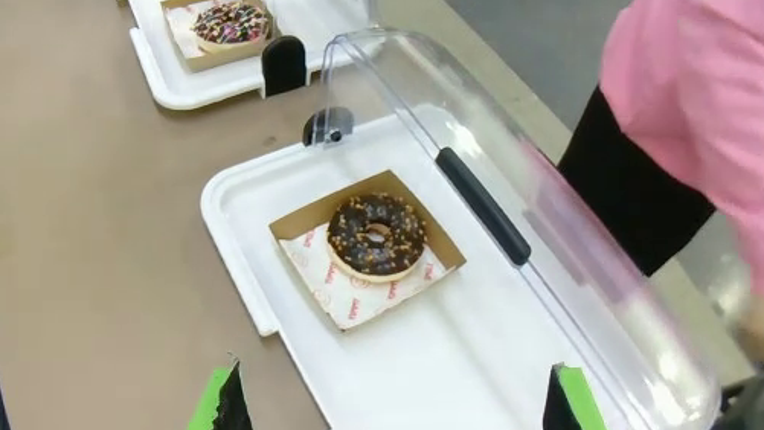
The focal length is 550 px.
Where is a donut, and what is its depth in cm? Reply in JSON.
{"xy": [375, 231], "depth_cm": 52.5}
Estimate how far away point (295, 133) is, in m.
0.618
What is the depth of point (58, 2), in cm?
71.4
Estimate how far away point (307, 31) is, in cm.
70.8
